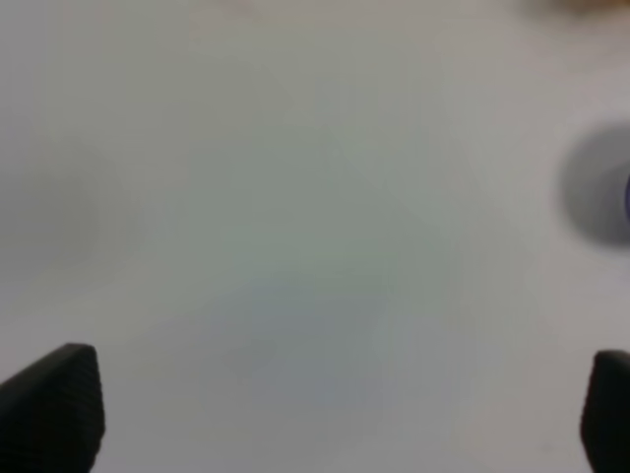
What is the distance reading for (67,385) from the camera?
0.108m

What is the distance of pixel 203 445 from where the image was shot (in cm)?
37.0

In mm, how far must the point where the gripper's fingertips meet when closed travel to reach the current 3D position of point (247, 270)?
244

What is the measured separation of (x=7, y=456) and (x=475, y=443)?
13.12 inches

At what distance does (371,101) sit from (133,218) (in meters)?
0.159

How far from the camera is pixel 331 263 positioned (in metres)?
0.365

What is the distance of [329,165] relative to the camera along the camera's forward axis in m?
0.361

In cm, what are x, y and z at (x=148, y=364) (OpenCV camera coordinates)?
(-10.4, 7.5, 36.4)

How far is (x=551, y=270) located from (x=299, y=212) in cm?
15.9

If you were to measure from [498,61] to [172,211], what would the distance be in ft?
0.710

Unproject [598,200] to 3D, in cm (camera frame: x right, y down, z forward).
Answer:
(17.0, -2.4, 36.8)

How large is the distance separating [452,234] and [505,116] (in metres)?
0.078

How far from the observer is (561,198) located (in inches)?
14.46

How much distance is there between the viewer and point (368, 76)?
36.2 cm

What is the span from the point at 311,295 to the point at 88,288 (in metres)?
0.134

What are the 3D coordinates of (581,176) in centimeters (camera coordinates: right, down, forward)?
(15.9, -3.8, 36.7)

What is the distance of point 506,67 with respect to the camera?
36.5cm

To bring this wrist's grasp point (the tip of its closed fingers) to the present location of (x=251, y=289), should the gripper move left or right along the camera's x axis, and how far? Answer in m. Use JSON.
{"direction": "left", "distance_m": 0.045}

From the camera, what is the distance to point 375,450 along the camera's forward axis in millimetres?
374

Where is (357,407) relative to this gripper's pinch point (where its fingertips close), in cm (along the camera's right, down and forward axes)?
(2.0, 7.4, 24.8)

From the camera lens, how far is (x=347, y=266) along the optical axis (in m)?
0.365

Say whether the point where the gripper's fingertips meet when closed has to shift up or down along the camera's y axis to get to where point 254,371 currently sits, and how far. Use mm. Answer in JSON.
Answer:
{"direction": "down", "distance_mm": 51}
